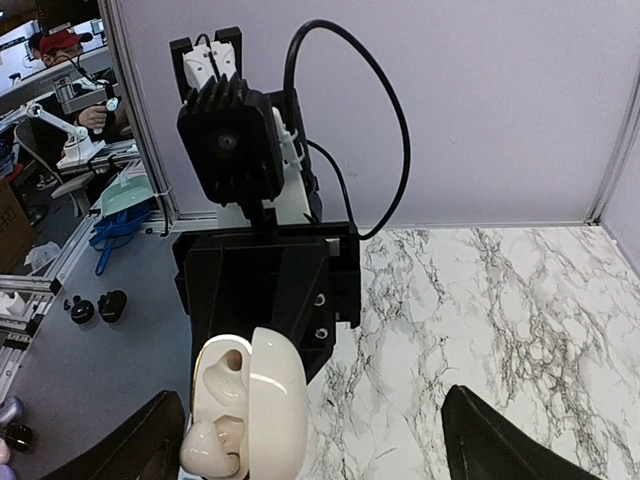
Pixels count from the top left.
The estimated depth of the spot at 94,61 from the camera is 22.6 in.
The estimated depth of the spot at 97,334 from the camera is 19.5 in.
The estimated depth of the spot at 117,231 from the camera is 26.6 in.
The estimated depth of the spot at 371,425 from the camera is 14.8 in.
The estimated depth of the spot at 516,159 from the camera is 23.8 in.
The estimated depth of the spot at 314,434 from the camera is 14.7 in.
